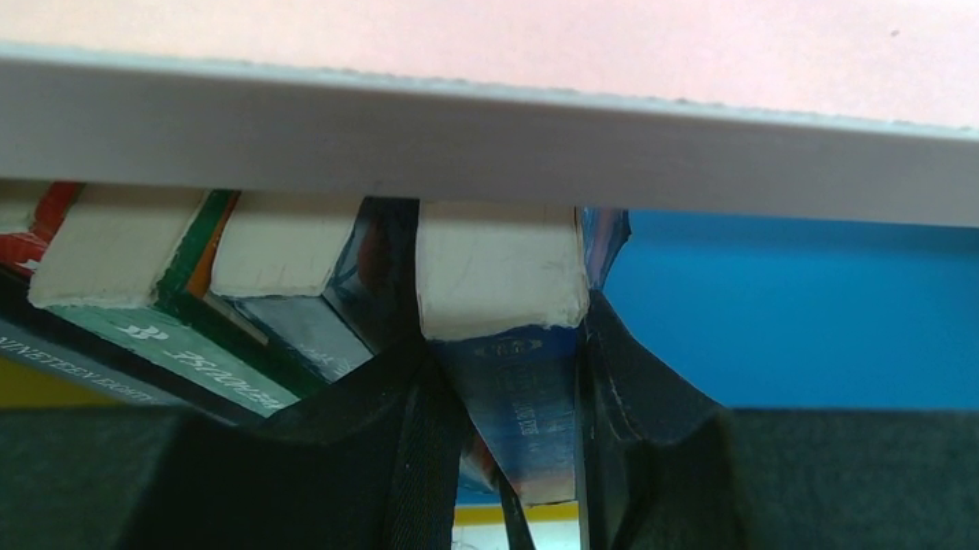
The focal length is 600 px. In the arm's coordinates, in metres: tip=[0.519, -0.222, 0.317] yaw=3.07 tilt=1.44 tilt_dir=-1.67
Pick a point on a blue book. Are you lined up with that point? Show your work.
Blue book: at (510, 258)
Where the gripper would land if lowered straight down: (469, 442)
Offset right in the picture: about -0.010 m (measured parallel to the ground, though from here the point appears right of the landing spot)
Offset up in the picture: about -0.017 m (measured parallel to the ground, though from here the point appears above the landing spot)
Picture right, in the arm's axes = (cos(yaw), sin(yaw)) = (cos(3.07), sin(3.07)) = (-0.997, 0.072)
Picture up, in the arm's axes = (-sin(yaw), cos(yaw)) = (-0.072, -0.997)
Move = offset right * picture right + offset up * picture up = -0.010 * (-0.997, 0.072) + (-0.017) * (-0.072, -0.997) = (0.011, 0.016) m
Target = tip + move = (0.519, -0.222) + (0.011, 0.016) = (0.530, -0.206) m
Length of the move = sqrt(0.011^2 + 0.016^2) = 0.019 m
Lined up (within 0.02 m)? 0.019 < 0.02, so yes
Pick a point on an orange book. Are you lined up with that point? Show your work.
Orange book: at (14, 217)
Where the gripper would land if lowered straight down: (469, 442)
Offset right in the picture: about -0.093 m
Offset up in the picture: about -0.008 m (measured parallel to the ground, though from here the point appears above the landing spot)
Picture right, in the arm's axes = (cos(yaw), sin(yaw)) = (cos(3.07), sin(3.07)) = (-0.997, 0.072)
Picture up, in the arm's axes = (-sin(yaw), cos(yaw)) = (-0.072, -0.997)
Move = offset right * picture right + offset up * picture up = -0.093 * (-0.997, 0.072) + (-0.008) * (-0.072, -0.997) = (0.093, 0.001) m
Target = tip + move = (0.519, -0.222) + (0.093, 0.001) = (0.612, -0.221) m
Length of the move = sqrt(0.093^2 + 0.001^2) = 0.093 m
Lined up (within 0.02 m)? 0.093 >= 0.02, so no
